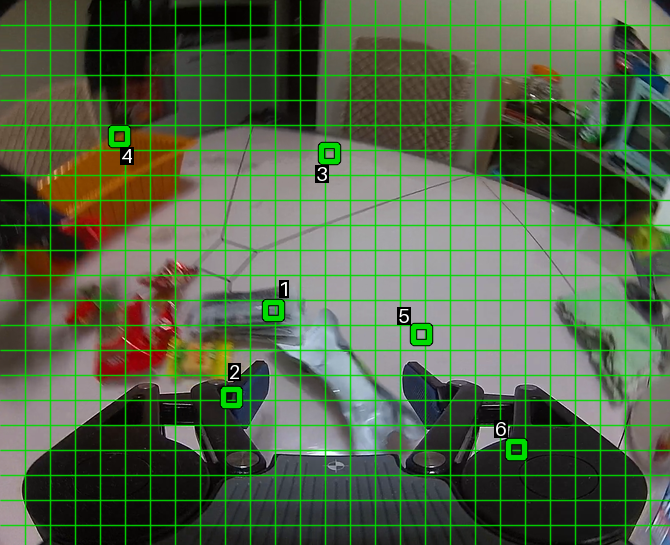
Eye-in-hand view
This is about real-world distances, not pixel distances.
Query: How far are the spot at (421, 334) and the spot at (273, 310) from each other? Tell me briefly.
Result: Around 11.1 cm, point to point.
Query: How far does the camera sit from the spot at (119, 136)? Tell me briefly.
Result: Looks like 39.7 cm.
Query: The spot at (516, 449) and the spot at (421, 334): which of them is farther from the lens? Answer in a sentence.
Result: I think the spot at (421, 334).
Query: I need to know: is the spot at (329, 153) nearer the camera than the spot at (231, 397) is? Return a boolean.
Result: false
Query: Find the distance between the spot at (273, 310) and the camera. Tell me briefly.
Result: Roughly 21.0 cm.
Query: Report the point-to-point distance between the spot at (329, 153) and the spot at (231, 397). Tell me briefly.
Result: Estimated: 45.0 cm.
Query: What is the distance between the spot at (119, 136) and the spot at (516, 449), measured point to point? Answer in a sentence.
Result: I get 58.3 cm.
